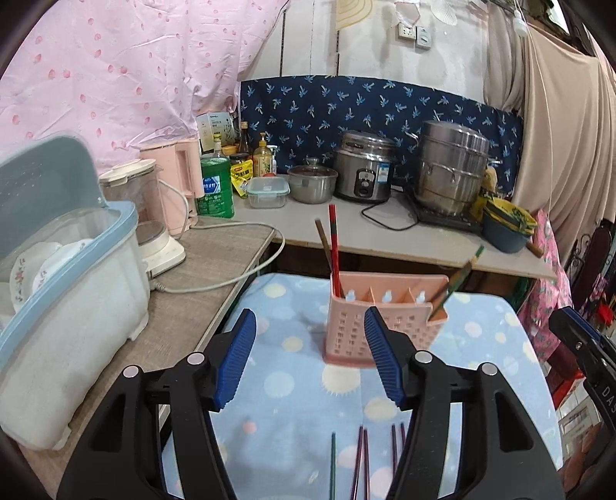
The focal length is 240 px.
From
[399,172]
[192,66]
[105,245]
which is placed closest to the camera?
[105,245]

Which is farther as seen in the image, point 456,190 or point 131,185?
point 456,190

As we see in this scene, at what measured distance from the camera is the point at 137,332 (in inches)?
11.28

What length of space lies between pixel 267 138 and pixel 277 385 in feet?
3.656

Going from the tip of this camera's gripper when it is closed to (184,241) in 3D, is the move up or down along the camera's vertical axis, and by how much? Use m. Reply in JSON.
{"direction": "up", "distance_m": 0.054}

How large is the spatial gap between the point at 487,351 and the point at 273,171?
39.85 inches

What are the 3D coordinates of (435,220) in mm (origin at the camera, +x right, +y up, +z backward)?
(447, 103, -747)

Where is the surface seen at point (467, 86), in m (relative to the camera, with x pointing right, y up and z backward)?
(0.832, 0.855, -0.806)

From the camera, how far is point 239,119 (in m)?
1.044

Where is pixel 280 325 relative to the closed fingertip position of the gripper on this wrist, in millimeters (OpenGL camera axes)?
(-53, -108, -293)

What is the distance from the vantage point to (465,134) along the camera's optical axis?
572 mm

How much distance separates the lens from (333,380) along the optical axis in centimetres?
33.0

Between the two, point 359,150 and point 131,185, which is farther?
point 359,150

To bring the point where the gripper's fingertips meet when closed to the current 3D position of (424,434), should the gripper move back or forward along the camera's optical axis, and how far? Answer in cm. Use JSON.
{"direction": "back", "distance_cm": 8.9}

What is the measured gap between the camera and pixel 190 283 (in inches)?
16.24

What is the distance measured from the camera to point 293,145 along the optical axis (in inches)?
43.56

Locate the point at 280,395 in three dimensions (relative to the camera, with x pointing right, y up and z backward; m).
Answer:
(-0.042, -0.218, -0.304)

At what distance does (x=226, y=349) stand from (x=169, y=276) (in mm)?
425

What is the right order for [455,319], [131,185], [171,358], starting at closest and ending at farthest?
[171,358] → [131,185] → [455,319]

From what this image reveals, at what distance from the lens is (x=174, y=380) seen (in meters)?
0.060

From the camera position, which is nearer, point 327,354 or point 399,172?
point 327,354

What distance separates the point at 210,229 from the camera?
1.961ft

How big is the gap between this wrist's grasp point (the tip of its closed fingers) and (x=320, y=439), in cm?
25.1

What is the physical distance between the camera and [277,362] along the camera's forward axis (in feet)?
1.166

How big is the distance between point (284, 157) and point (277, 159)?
42 millimetres

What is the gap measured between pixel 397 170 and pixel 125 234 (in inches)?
45.06

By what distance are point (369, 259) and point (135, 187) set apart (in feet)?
1.957
